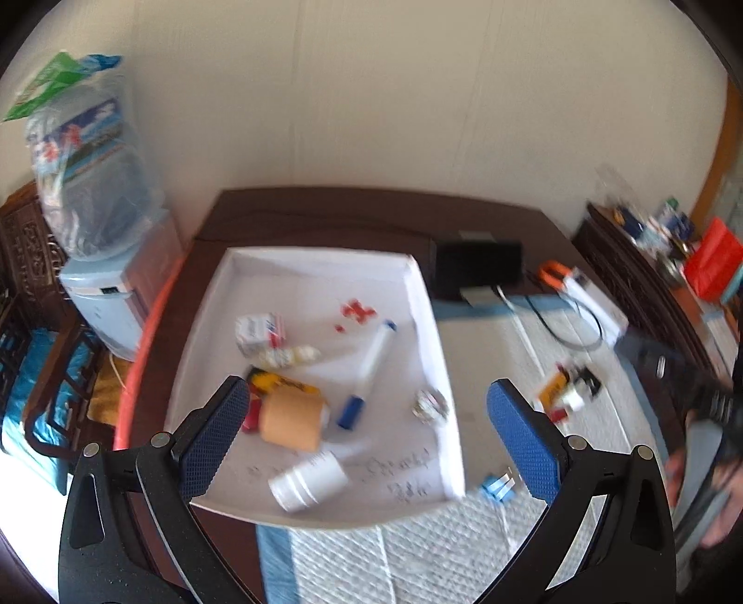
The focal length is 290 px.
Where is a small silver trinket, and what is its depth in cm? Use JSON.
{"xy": [431, 405], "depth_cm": 24.6}
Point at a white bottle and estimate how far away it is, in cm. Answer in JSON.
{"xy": [309, 479], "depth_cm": 18.3}
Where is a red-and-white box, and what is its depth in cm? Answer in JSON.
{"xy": [260, 329], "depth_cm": 27.5}
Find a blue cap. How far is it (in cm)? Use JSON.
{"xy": [351, 413], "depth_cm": 24.9}
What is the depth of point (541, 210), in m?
0.686
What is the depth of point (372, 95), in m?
0.478
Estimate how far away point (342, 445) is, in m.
0.238
